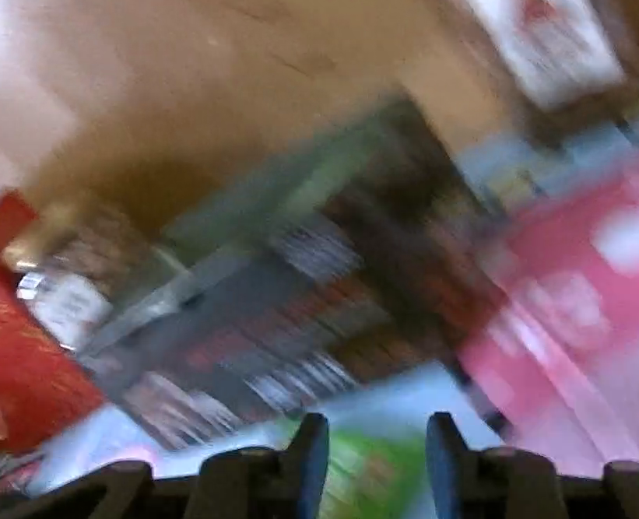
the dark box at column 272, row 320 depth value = 9.1 inches
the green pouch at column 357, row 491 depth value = 6.7 inches
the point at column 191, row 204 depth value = 20.2 inches
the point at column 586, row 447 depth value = 5.7 inches
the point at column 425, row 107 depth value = 17.1 inches
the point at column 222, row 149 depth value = 19.1 inches
